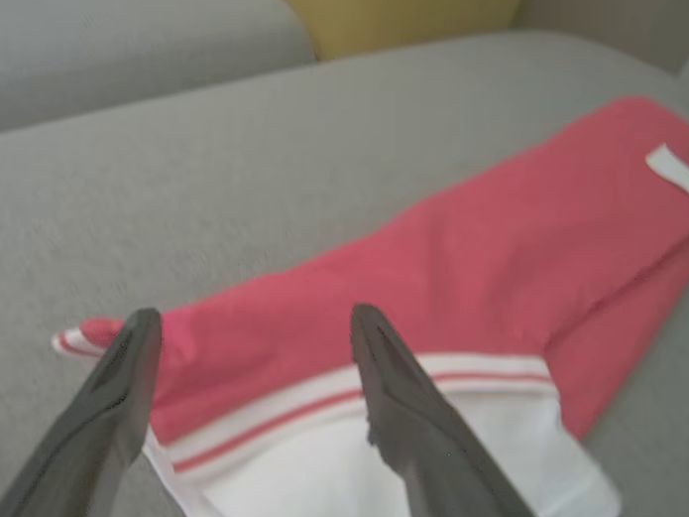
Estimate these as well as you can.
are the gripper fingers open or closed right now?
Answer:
The gripper is open.
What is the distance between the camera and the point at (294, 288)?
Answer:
199 mm
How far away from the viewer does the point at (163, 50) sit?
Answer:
498 mm
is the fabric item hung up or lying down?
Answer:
lying down
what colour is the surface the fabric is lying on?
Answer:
The surface is grey.
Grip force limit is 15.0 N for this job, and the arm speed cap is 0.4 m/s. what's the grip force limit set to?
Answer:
15.0 N
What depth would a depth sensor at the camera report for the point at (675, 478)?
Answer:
232 mm
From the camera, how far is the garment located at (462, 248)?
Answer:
245 mm
